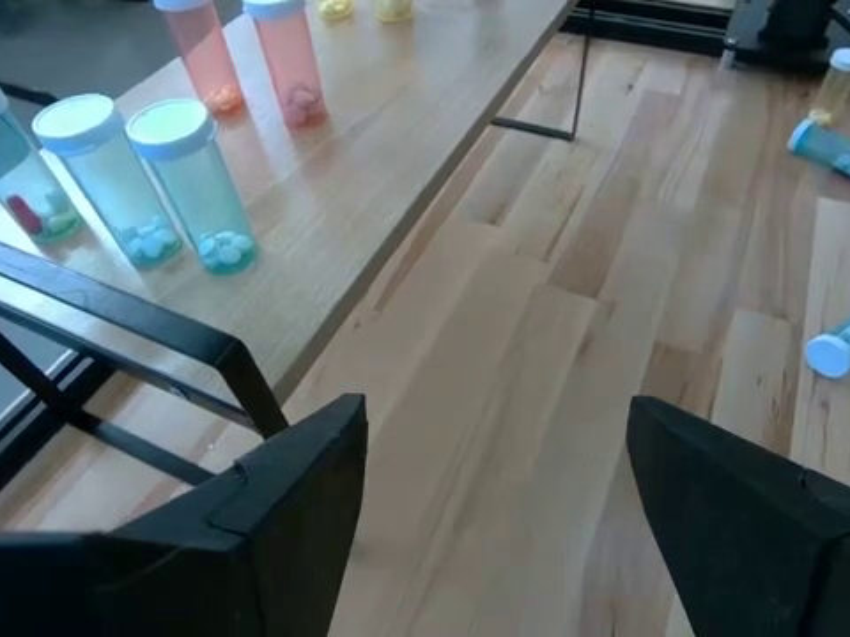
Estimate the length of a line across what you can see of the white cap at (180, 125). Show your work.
Real size ≈ 2.6 cm
Endpoints: (133, 144), (207, 115)
Apparent size = √((207 − 133)² + (144 − 115)²) = 79 px
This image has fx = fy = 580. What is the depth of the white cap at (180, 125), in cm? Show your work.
Distance = focal length × real size ÷ apparent size = 580 × 2.6 ÷ 79 = 19.1 cm
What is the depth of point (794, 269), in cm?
40.9
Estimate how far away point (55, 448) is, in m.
0.341
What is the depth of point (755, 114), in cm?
53.4
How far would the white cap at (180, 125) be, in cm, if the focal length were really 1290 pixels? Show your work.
Distance = focal length × real size ÷ apparent size = 1290 × 2.6 ÷ 79 = 42.5 cm
